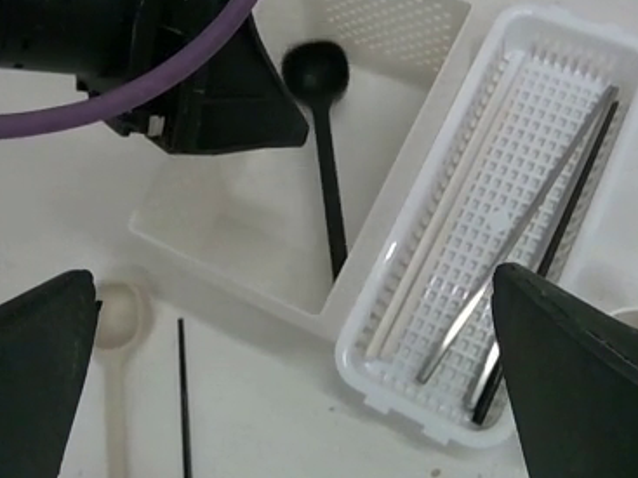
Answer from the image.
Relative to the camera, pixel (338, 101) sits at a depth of 18.7 inches.
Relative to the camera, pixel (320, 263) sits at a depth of 17.6 inches.
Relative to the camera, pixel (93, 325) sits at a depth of 5.9 inches.
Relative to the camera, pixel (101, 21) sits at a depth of 10.1 inches.
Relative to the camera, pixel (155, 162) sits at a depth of 19.3 inches.
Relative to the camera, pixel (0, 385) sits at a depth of 4.2 inches.
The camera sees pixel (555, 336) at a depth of 4.4 inches.
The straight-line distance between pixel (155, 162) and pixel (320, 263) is 5.7 inches.
